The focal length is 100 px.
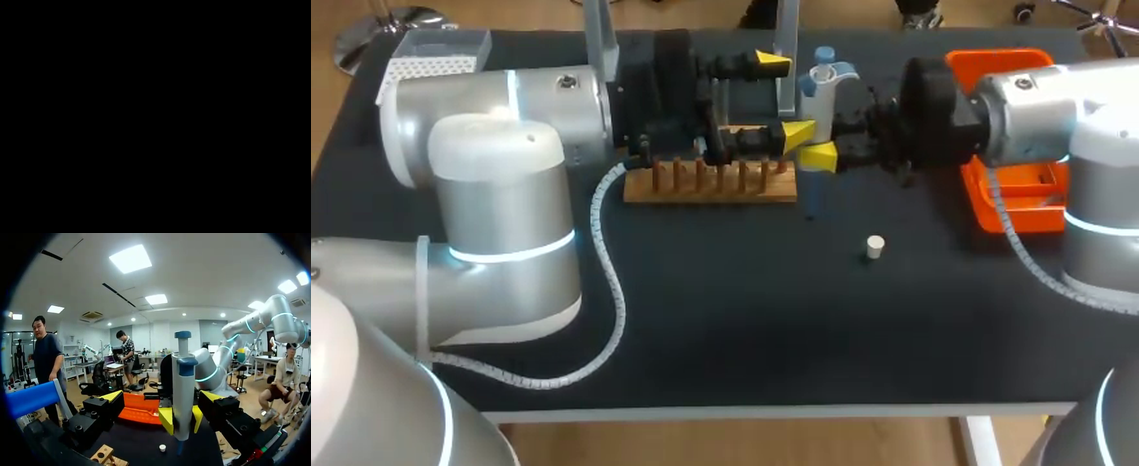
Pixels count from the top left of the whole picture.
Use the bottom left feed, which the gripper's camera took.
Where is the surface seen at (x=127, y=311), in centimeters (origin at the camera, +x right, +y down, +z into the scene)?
(-131.2, -169.4, 366.8)

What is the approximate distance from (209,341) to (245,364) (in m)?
3.408

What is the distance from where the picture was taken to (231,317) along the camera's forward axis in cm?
404.9

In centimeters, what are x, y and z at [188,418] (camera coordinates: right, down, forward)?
(3.4, 7.8, 10.4)

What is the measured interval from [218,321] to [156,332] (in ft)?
11.248

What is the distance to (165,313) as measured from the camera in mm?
4012

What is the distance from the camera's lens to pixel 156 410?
0.530m

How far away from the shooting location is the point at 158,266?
1400 mm

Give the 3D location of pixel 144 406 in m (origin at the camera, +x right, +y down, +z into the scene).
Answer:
(-0.093, 0.306, 0.545)

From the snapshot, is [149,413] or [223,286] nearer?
[149,413]

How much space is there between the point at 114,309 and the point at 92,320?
5.441 feet

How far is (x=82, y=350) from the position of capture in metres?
2.187

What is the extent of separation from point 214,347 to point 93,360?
532.3 centimetres

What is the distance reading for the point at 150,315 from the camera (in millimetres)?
4238

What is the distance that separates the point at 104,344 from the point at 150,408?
20.092 ft

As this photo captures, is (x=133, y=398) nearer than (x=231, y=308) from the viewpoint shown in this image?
Yes

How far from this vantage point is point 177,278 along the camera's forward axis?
1.803m

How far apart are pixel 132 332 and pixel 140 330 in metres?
0.543

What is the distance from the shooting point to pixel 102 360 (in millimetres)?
2597

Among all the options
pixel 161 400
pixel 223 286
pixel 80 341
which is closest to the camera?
pixel 161 400

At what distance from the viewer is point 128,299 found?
8.787 feet

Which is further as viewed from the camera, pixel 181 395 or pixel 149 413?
pixel 149 413

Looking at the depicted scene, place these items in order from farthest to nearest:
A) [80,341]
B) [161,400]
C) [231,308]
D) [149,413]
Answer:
[80,341]
[231,308]
[149,413]
[161,400]
